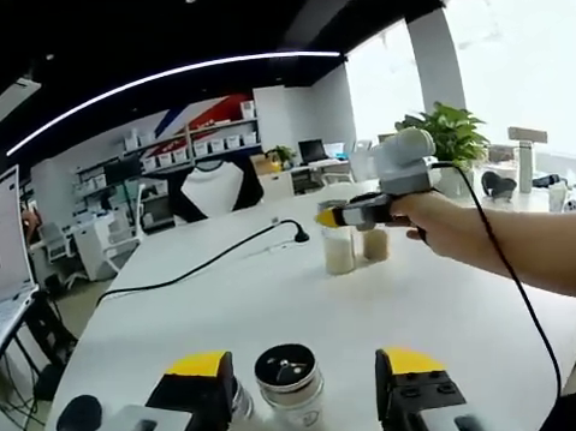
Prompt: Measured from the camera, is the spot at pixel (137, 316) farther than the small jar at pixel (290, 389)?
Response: yes

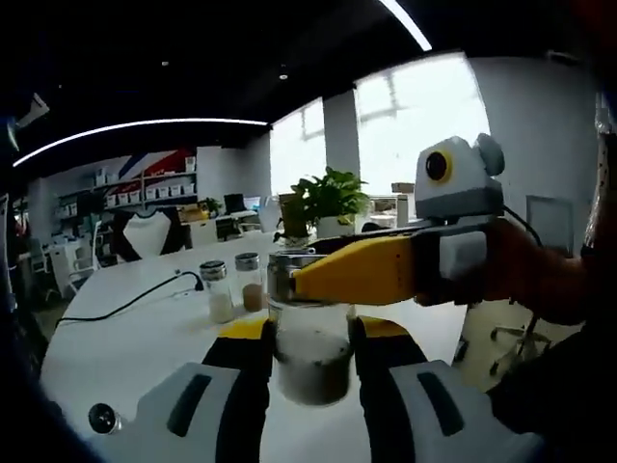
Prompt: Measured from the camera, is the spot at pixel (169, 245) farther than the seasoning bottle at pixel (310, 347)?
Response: yes

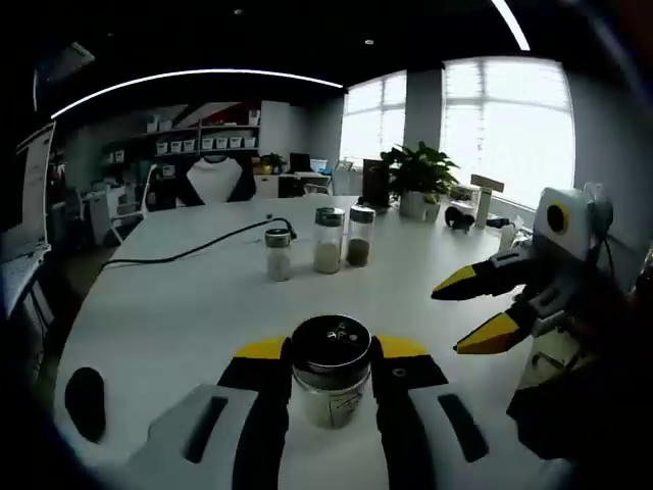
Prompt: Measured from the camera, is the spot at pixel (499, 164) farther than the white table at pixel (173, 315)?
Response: yes

